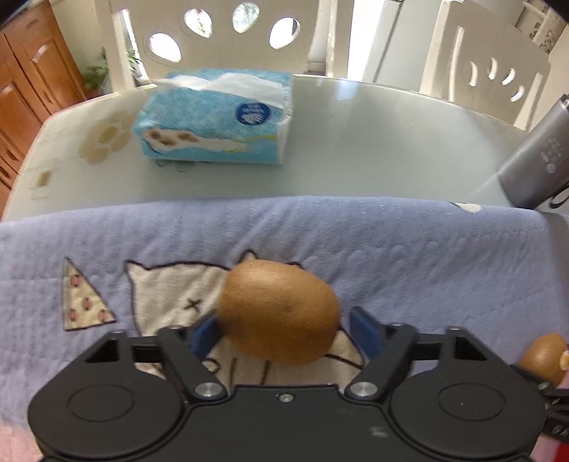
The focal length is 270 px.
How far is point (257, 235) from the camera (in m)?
0.17
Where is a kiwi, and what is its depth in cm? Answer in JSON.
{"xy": [279, 313], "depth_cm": 12.1}
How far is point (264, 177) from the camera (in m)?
0.23
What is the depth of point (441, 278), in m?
0.17
